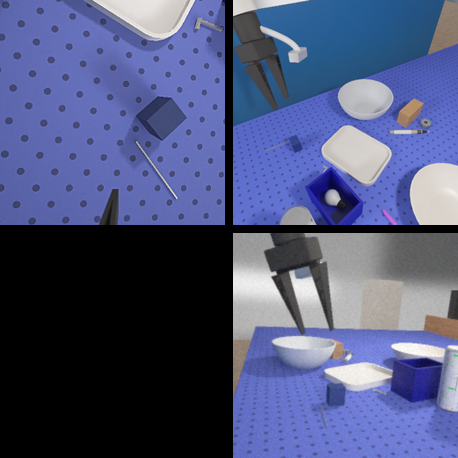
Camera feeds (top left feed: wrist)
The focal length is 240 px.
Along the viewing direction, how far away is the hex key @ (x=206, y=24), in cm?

about 26.3 cm

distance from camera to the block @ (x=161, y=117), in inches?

about 9.0 in

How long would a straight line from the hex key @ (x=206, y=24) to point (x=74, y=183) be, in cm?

about 23.0 cm

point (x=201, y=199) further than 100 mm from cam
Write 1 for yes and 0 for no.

1

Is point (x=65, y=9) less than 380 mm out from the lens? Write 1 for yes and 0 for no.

1

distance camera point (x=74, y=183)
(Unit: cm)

about 26.2 cm

